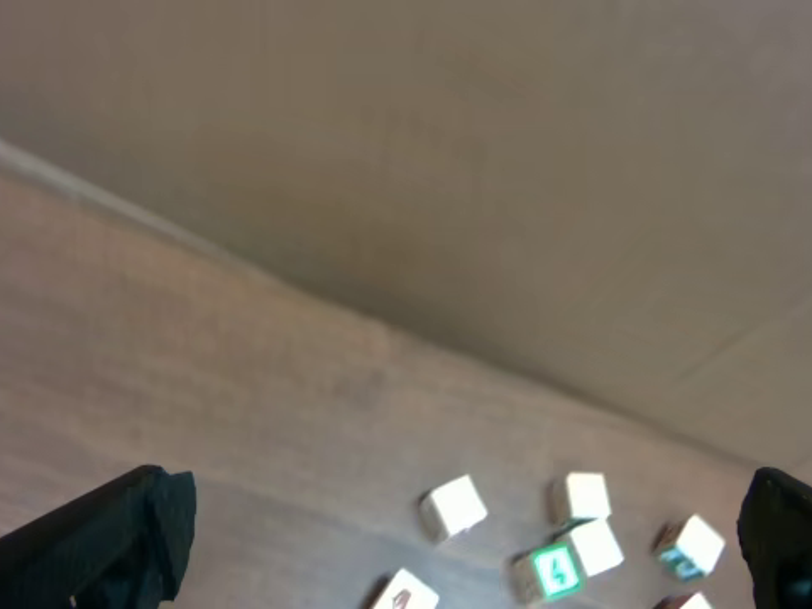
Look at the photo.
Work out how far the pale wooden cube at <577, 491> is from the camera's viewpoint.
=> About 40.2 centimetres
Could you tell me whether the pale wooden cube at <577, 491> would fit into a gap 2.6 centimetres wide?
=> No
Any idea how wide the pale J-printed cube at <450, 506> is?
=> About 3.0 centimetres
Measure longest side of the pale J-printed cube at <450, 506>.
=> About 4.3 centimetres
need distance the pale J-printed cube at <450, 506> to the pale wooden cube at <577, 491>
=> About 10.0 centimetres
